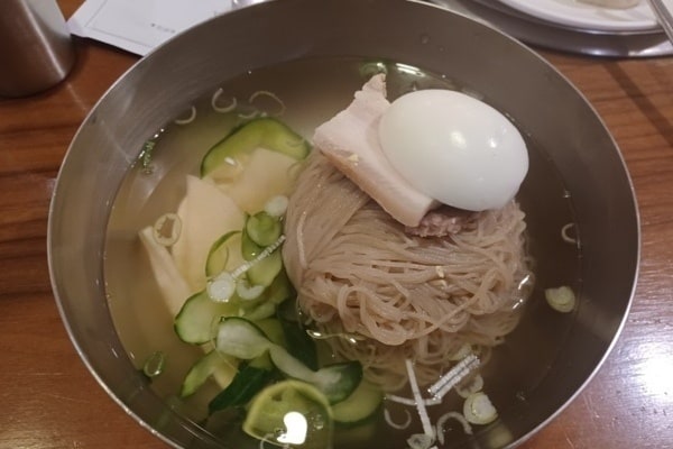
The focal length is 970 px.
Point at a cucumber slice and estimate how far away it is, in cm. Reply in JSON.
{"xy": [285, 363], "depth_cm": 36.1}
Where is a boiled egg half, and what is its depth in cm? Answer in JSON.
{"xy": [454, 148], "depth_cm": 34.2}
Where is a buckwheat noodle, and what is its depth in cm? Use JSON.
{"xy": [399, 277], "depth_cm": 36.7}
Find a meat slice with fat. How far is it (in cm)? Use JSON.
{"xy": [369, 155], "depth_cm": 35.9}
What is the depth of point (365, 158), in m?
0.358
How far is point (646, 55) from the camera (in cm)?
44.8
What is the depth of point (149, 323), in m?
0.370
